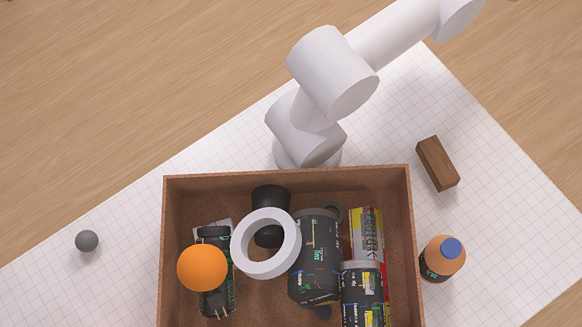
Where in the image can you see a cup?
(266, 200)

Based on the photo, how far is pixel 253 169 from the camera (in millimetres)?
1094

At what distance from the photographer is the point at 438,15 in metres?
0.947

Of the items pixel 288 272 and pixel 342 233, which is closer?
pixel 288 272

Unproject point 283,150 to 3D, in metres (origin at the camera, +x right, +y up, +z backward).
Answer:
(-0.013, 0.024, -1.065)

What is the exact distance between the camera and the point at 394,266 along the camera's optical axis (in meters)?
1.014

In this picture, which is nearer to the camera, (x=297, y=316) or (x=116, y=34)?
(x=297, y=316)

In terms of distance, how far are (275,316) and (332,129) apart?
1.082 ft

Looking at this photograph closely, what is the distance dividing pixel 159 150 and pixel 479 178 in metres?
1.221

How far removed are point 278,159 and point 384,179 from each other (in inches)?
7.50

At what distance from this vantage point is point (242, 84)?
2063mm

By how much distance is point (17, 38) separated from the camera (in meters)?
2.185

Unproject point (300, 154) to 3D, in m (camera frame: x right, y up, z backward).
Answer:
(0.015, 0.015, -0.957)

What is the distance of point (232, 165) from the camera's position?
3.604 feet

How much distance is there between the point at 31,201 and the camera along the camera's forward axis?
77.21 inches

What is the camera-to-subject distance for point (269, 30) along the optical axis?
2.131m

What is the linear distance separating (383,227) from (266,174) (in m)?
0.234

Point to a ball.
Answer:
(86, 241)

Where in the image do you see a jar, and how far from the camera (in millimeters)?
(362, 294), 861 millimeters

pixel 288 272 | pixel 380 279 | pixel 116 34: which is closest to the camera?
pixel 380 279
